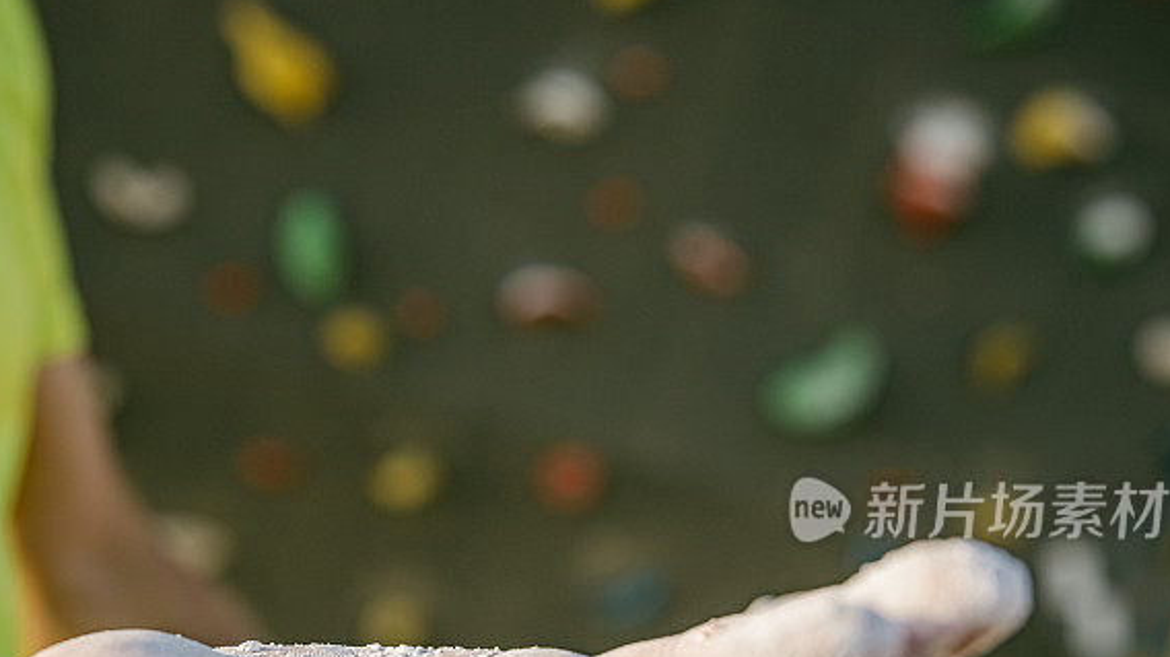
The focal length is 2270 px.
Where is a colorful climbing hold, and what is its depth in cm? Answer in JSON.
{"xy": [938, 165], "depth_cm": 203.4}
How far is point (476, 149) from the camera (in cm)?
202.6
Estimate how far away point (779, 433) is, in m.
2.08
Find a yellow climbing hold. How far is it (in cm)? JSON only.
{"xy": [277, 62], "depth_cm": 198.1}
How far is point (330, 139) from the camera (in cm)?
202.0
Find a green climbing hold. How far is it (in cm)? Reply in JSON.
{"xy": [827, 384], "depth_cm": 205.6}
